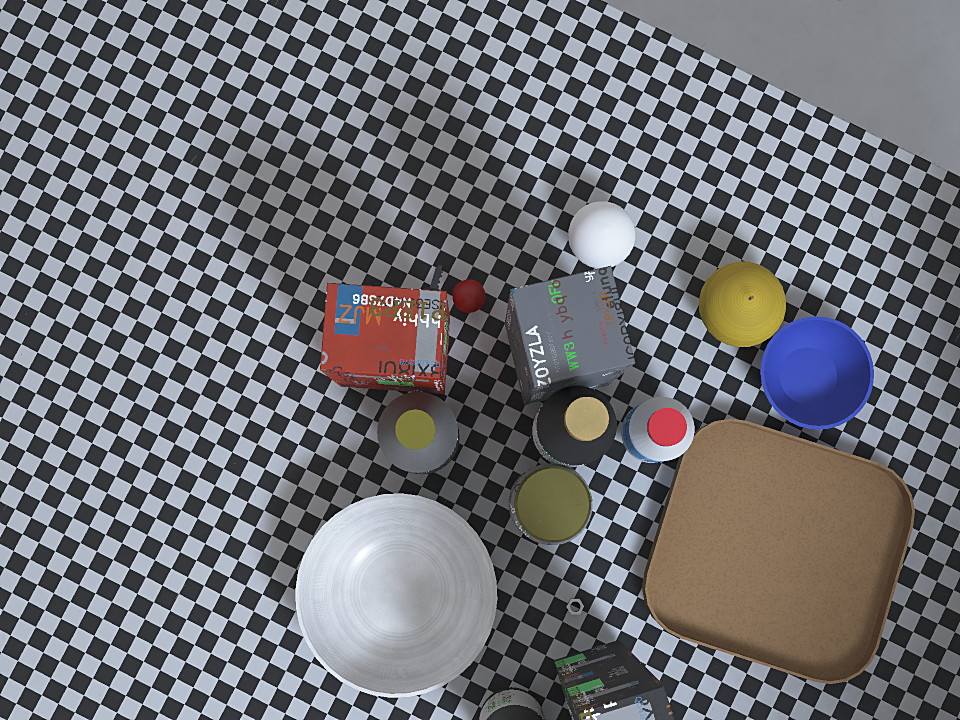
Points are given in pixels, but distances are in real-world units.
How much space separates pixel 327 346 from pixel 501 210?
250mm

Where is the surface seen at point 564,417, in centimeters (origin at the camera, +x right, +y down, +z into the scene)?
(5.9, 4.0, 97.3)

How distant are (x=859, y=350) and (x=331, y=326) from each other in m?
0.450

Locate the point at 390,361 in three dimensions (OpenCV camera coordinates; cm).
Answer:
(-6.6, 0.1, 103.5)

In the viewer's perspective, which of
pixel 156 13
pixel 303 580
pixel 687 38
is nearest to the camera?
pixel 303 580

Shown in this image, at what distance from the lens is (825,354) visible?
3.923ft

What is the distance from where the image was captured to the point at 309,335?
120.0 cm

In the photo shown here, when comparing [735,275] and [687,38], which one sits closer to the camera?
[735,275]

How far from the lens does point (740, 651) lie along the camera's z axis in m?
1.172

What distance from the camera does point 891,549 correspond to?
118.1cm

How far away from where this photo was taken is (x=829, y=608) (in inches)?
46.30

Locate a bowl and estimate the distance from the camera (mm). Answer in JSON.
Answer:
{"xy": [396, 595], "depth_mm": 1175}

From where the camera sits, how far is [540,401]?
3.918ft

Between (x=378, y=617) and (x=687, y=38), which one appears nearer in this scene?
(x=378, y=617)

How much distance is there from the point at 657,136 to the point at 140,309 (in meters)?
0.473

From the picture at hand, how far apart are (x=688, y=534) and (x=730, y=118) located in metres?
0.363

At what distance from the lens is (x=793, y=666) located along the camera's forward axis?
3.843ft

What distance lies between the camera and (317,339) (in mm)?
1200
